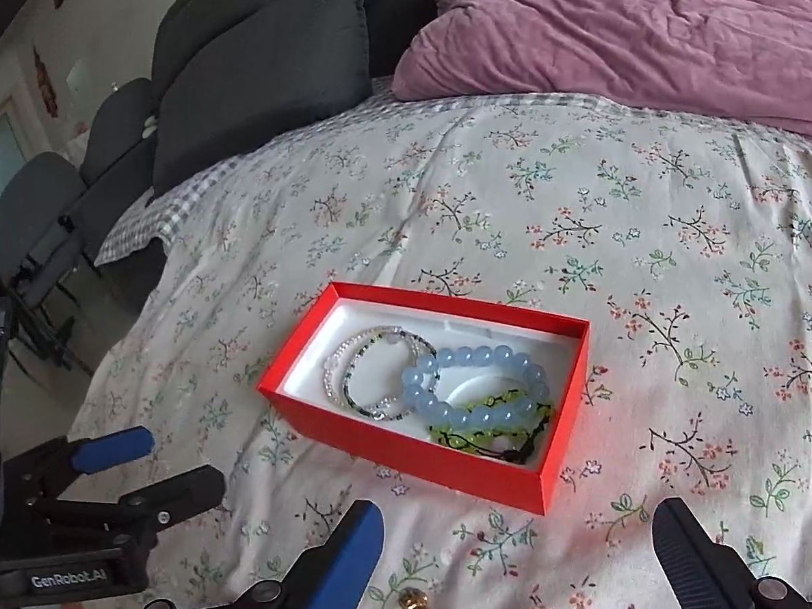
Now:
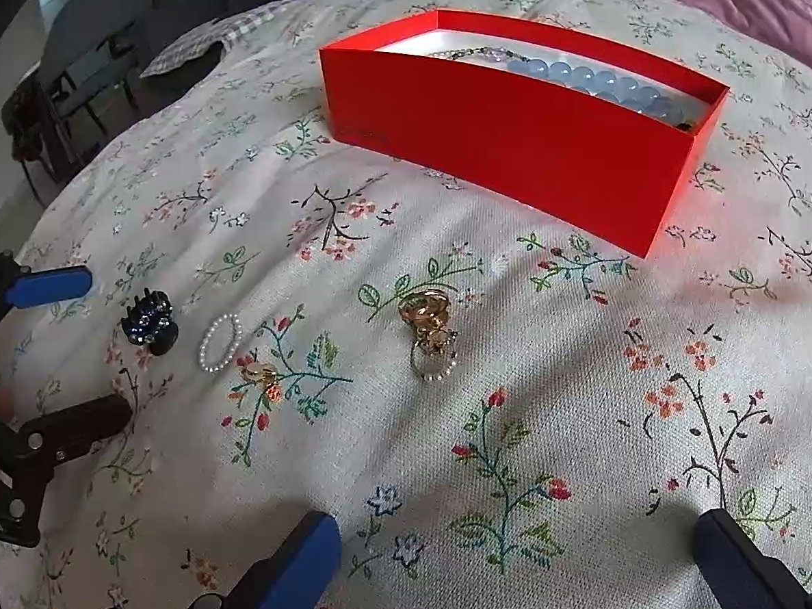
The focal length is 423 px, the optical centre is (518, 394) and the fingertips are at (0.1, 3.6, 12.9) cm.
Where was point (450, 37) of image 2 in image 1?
[351, 310]
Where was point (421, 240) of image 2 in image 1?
[393, 547]
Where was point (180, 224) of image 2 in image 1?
[220, 534]
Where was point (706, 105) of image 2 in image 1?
[573, 342]
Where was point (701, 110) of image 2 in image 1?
[568, 358]
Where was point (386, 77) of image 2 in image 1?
[319, 420]
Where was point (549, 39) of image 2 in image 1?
[432, 303]
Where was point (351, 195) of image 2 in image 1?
[334, 512]
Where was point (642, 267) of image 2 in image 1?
[541, 529]
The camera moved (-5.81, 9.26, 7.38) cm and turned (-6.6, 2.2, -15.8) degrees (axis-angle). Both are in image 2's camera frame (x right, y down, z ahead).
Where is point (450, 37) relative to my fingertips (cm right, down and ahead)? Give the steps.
Match in image 1: (351, 310)
Lens distortion: too large to triangulate
Depth ~ 17.9 cm
Right of the camera ~ -4.0 cm
Down from the camera ~ -20.8 cm
Offset = (right, down, depth) - fingertips = (-4.0, -20.8, 17.9) - (0.1, 3.6, 12.9) = (-4.1, -24.4, 5.0) cm
Between the fingers? no
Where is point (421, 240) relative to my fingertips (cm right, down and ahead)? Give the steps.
Match in image 1: (393, 547)
Lens distortion: too large to triangulate
Depth ~ 14.5 cm
Right of the camera ~ -3.6 cm
Down from the camera ~ -5.6 cm
Offset = (right, down, depth) - fingertips = (-3.6, -5.6, 14.5) - (0.1, 3.6, 12.9) = (-3.7, -9.2, 1.6) cm
Between the fingers? no
